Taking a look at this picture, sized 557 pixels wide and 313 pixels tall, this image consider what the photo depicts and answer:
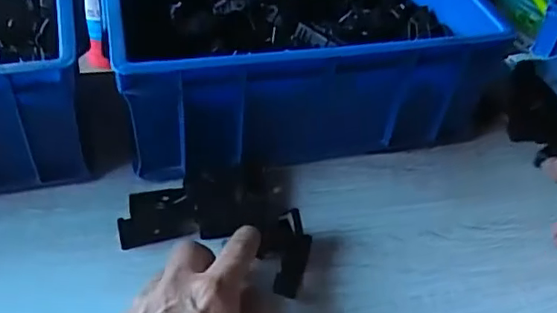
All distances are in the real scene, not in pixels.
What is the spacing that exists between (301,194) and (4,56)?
275 millimetres

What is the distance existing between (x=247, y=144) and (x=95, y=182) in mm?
137

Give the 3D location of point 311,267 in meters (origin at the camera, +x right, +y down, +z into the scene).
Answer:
(0.026, 0.088, 0.459)

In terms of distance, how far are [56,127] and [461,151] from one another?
1.231 ft

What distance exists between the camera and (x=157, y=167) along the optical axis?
1.646ft

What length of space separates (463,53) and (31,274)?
1.275 ft

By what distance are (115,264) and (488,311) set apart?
29.0cm

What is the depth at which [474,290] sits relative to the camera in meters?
0.454

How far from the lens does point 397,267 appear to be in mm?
464

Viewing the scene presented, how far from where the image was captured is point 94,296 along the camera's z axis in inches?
16.79

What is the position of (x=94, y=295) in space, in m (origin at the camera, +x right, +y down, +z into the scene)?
(-0.136, 0.103, 0.427)

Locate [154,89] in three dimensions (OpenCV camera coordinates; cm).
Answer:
(-9.4, -5.0, 43.6)

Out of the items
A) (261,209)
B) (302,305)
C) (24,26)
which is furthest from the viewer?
(24,26)

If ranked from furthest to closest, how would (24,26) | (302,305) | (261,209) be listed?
(24,26) → (261,209) → (302,305)

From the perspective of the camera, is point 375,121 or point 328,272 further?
point 375,121

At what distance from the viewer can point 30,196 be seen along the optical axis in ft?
1.598

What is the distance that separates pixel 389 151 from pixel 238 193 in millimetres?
165

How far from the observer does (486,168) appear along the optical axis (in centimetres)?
55.3

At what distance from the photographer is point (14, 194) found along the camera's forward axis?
0.487 metres

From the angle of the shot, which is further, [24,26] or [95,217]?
[24,26]

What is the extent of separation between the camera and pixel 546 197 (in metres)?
0.522

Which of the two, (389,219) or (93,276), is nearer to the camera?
(93,276)

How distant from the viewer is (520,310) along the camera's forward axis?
443 millimetres
